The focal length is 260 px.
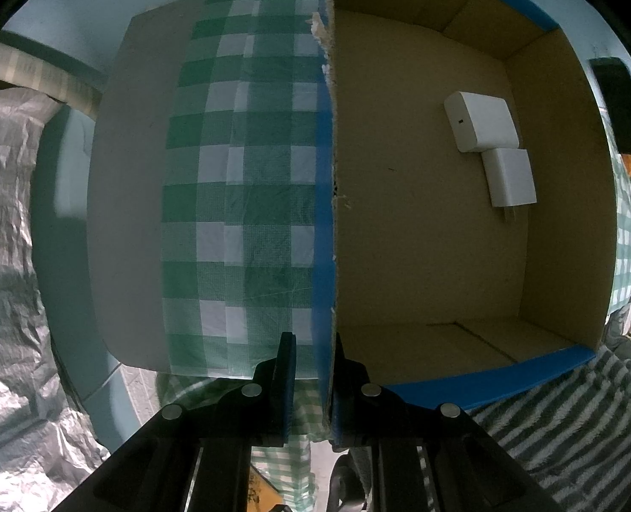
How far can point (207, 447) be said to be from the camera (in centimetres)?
4.9

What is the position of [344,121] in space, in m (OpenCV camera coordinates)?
(0.023, -0.106, 0.185)

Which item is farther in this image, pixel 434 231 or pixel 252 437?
pixel 434 231

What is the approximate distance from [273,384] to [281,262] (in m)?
0.116

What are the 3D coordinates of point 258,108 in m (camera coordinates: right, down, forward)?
(-0.044, -0.117, 0.177)

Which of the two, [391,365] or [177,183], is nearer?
[391,365]

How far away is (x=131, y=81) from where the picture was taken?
15.9cm

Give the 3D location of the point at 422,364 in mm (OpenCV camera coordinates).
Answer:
(71, 70, 149)

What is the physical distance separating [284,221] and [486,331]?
0.646 ft

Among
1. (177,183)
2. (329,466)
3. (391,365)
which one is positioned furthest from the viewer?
(329,466)

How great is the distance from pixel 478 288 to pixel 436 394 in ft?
0.432

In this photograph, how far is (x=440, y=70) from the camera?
0.596 ft

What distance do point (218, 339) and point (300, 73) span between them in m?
0.230

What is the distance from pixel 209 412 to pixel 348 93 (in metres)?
0.224

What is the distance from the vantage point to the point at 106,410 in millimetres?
356

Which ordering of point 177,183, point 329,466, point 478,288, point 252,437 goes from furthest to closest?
1. point 329,466
2. point 478,288
3. point 177,183
4. point 252,437

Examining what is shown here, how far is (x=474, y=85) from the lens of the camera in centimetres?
18.6

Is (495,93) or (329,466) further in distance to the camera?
(329,466)

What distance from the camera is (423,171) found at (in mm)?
192

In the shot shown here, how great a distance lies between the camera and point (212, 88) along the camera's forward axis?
0.560 feet

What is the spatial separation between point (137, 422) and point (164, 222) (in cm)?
69.2

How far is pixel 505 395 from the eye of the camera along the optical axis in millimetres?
108

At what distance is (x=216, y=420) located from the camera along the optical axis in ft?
0.200
